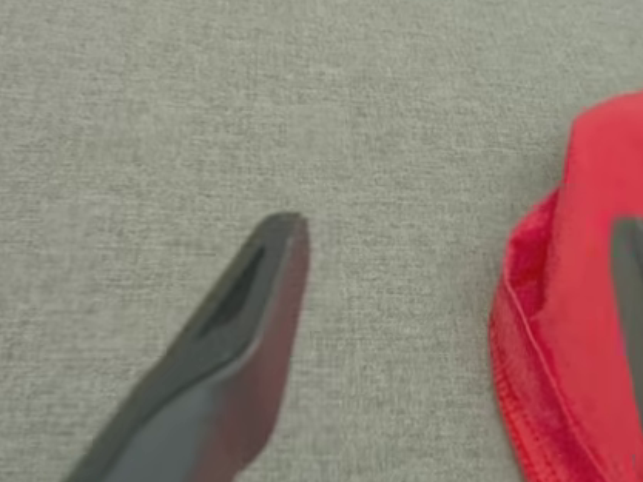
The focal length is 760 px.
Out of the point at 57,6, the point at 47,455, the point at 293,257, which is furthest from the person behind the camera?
the point at 57,6

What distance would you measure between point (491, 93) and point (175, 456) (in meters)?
0.225

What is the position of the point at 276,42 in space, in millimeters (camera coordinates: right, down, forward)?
(-16, -73, 275)

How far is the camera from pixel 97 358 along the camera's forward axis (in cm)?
19.7

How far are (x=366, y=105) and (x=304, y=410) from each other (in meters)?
0.113

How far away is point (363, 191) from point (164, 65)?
0.272ft

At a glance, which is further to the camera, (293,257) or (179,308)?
(179,308)

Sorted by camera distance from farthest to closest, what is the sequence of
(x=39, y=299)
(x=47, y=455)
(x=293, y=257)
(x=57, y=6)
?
1. (x=57, y=6)
2. (x=39, y=299)
3. (x=47, y=455)
4. (x=293, y=257)

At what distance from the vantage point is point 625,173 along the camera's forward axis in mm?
209

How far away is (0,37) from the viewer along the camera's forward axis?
0.861ft

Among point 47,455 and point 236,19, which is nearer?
point 47,455

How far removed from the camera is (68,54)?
0.261m

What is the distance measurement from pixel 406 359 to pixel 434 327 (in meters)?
0.013

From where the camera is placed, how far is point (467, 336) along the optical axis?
20.8cm

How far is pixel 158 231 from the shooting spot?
0.722ft

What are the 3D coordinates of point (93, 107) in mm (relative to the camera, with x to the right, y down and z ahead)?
(-70, -43, 246)

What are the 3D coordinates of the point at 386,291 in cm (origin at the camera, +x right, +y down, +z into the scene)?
(1.9, 1.4, 21.4)

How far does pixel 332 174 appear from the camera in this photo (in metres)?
0.238

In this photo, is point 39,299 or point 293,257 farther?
point 39,299

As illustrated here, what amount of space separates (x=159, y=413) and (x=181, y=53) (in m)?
0.210

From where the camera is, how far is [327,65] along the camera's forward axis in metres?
0.270

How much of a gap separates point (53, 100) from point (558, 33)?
0.196 metres

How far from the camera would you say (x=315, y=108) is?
10.06 inches
